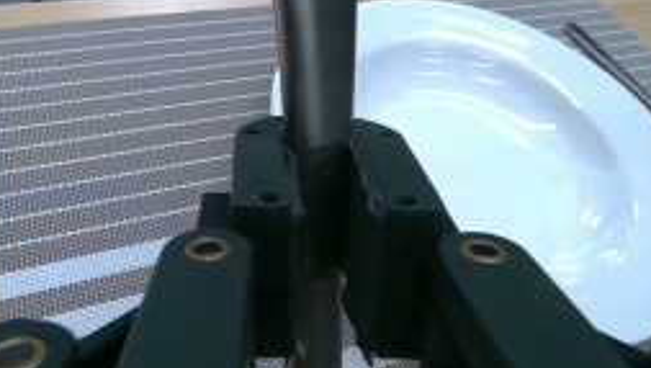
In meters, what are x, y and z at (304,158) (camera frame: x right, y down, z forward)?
(-0.004, -0.004, 0.095)

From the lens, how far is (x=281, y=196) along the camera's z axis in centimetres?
7.9

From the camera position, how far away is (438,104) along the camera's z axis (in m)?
0.319

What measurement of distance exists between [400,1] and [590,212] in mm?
154

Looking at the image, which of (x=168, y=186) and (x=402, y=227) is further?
(x=168, y=186)

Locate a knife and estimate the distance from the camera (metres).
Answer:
(315,9), 0.083 metres

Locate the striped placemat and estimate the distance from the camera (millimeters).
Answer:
(119,109), 272 millimeters

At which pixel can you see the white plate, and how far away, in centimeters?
(528, 137), 31.8 centimeters

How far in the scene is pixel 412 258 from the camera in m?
0.081

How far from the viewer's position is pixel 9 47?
27.9cm

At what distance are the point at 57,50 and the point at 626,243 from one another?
29.7 centimetres

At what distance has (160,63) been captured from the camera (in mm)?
299

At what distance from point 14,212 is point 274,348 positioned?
0.618 feet

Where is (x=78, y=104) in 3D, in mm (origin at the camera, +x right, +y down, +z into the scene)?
(-123, -40, 268)

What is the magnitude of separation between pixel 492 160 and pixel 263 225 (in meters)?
0.246

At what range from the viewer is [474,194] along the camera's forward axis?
0.286 meters

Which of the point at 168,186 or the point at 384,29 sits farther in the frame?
the point at 384,29

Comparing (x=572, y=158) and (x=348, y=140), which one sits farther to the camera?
(x=572, y=158)

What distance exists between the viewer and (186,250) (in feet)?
0.236

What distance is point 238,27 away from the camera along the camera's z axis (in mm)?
332
